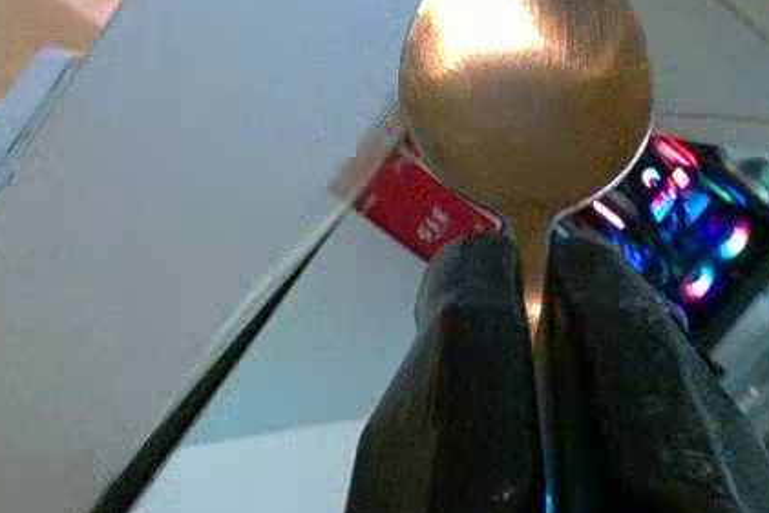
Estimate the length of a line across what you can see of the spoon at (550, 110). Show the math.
Actual size ≈ 3.8 cm
Opposite edges: (440, 177), (645, 54)
Size in the image = √((645 - 440)² + (177 - 54)²) = 239 px
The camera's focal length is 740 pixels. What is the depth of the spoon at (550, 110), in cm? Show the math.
Depth = focal length × actual size / size in the image = 740 × 3.8 / 239 = 11.8 cm
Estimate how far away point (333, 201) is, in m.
0.26
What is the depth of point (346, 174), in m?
0.26
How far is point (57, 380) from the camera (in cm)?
26.8
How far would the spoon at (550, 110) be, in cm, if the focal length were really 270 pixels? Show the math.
Depth = focal length × actual size / size in the image = 270 × 3.8 / 239 = 4.3 cm
